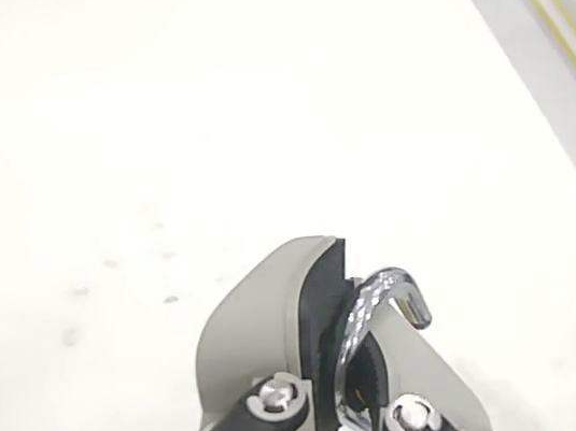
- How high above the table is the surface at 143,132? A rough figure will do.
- 0 cm
